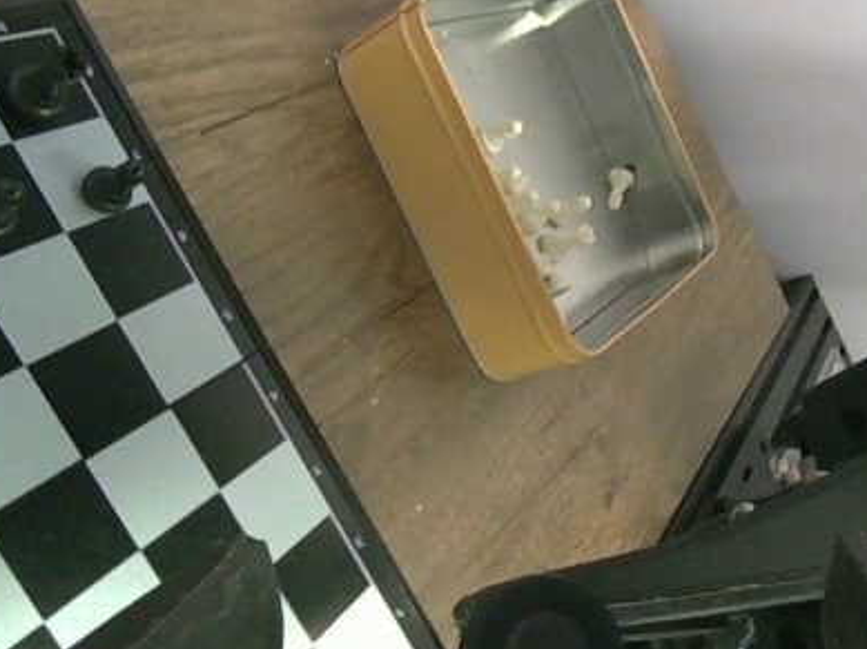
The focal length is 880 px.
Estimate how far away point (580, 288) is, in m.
0.499
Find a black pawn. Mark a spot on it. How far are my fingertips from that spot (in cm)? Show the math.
Where the fingertips would meet: at (553, 589), depth: about 9.5 cm
Black pawn: at (105, 186), depth: about 28.2 cm
Ahead = object depth - fingertip depth = 28.2 - 9.5 = 18.7 cm
Right of the fingertips: about -14.4 cm
Down from the fingertips: about -6.2 cm
Distance = sqrt(ahead^2 + right^2 + down^2) = sqrt(18.7^2 + (-14.4)^2 + (-6.2)^2) = 24.4 cm
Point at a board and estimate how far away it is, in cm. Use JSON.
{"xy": [61, 402], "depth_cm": 25.8}
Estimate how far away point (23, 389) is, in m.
0.251
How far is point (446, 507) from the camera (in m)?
0.384
